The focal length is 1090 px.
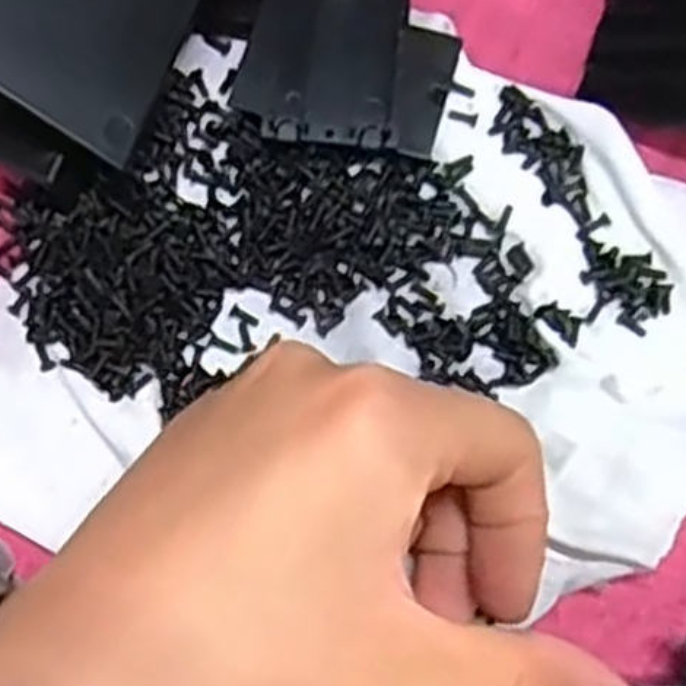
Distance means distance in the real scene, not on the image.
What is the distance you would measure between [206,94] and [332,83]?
0.113 feet

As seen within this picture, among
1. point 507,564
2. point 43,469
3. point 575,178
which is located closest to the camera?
point 507,564

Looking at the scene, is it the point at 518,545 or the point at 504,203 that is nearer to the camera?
the point at 518,545

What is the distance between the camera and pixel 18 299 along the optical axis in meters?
0.278

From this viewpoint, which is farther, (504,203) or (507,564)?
(504,203)

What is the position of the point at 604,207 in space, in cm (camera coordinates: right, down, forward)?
(6.9, -3.5, 29.4)

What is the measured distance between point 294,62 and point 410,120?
3.5 centimetres

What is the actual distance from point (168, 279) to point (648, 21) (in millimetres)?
147

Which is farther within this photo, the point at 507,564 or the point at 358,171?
the point at 358,171

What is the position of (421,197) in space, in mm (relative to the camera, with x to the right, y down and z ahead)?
(21, -38, 293)

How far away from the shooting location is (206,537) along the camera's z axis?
194 millimetres

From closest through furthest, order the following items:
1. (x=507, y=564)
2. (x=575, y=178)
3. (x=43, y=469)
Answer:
(x=507, y=564) < (x=43, y=469) < (x=575, y=178)

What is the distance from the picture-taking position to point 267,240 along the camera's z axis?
0.928 feet

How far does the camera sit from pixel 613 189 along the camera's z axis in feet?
0.967

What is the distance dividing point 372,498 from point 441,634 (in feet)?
0.110

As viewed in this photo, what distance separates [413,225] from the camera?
0.290 meters

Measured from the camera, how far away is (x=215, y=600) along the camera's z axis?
189mm

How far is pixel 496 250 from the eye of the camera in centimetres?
29.0

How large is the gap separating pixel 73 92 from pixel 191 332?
65 mm

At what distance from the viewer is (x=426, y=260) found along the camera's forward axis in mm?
288

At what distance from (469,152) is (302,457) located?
127 mm

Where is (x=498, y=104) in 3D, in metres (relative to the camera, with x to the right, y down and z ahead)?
(0.042, -0.064, 0.300)

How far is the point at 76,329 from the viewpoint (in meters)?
0.271
